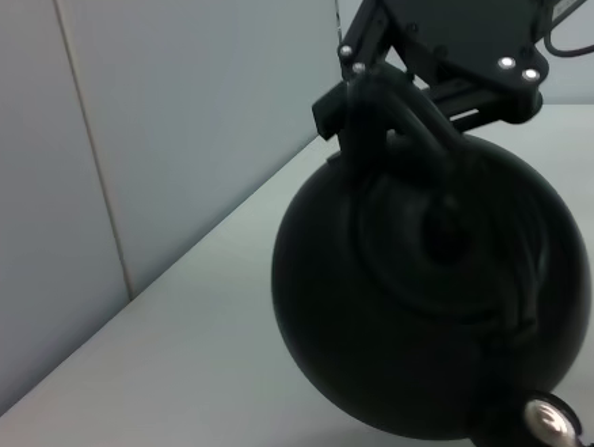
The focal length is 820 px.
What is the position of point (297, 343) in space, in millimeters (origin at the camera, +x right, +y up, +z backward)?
(0, -45, -313)

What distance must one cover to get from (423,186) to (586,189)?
0.38 metres

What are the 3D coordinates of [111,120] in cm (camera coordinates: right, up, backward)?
(-12.4, 6.9, -55.2)

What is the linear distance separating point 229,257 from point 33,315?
0.16 meters

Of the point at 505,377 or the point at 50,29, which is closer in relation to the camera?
the point at 505,377

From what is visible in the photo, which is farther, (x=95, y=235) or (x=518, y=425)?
(x=95, y=235)

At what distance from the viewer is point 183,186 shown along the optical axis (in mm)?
634

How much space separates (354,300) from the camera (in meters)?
0.30

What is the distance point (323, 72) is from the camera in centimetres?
83.7

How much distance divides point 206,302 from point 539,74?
326 mm

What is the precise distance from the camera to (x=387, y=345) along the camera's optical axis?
0.29 meters

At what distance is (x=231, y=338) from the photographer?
20.30 inches

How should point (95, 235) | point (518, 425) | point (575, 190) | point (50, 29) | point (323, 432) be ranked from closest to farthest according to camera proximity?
point (518, 425) → point (323, 432) → point (50, 29) → point (95, 235) → point (575, 190)

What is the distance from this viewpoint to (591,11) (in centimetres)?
76.3

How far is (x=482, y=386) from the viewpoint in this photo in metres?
0.29

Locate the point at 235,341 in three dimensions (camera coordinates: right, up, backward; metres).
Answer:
(-0.038, -0.073, -0.512)

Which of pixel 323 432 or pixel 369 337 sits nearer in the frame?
pixel 369 337

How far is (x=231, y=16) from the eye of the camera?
671 millimetres

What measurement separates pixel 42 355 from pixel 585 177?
1.389 feet

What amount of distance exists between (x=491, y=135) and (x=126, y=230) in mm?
364

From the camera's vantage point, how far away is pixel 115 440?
443mm

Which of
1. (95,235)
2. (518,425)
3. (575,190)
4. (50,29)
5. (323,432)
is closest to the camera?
(518,425)

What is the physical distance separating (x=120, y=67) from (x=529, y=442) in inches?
15.09
